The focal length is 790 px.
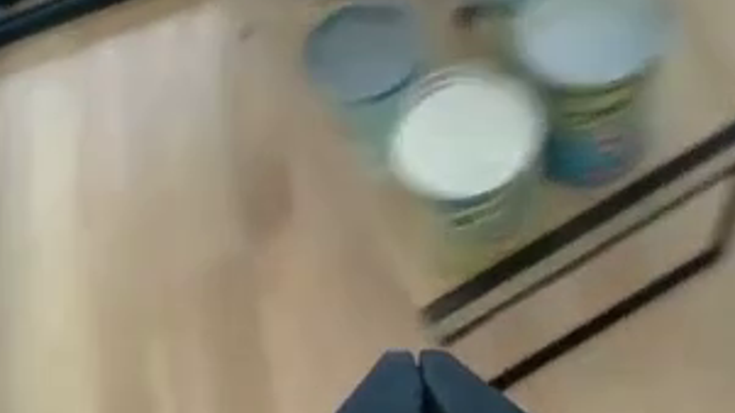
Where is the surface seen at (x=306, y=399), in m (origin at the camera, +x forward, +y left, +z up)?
(0.570, 0.045, -0.141)

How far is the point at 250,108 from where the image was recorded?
70.4 centimetres

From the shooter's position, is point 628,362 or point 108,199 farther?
point 108,199

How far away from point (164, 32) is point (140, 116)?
95mm

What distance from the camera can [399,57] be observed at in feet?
1.325

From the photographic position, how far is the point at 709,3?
65.1 centimetres

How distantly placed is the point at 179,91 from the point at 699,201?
1.485 ft

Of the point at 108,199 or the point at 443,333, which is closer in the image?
the point at 443,333

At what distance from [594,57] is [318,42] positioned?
0.469 ft

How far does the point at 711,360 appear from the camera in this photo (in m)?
0.523

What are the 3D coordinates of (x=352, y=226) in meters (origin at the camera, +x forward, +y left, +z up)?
(0.627, 0.012, -0.016)

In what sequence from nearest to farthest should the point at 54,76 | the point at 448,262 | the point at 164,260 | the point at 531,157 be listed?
1. the point at 531,157
2. the point at 448,262
3. the point at 164,260
4. the point at 54,76

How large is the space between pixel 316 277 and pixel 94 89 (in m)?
0.313

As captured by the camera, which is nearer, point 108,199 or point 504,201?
point 504,201

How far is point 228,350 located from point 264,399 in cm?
5.1

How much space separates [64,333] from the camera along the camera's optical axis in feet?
2.095

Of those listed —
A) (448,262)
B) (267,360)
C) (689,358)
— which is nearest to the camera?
(448,262)

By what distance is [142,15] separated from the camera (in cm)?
78.6

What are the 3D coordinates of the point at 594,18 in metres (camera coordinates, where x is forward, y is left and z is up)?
(0.369, -0.103, 0.085)

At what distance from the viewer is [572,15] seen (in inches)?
14.64

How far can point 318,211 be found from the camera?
0.641m

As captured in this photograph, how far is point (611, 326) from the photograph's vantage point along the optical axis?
54.8 centimetres

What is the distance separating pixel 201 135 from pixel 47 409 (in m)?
0.264
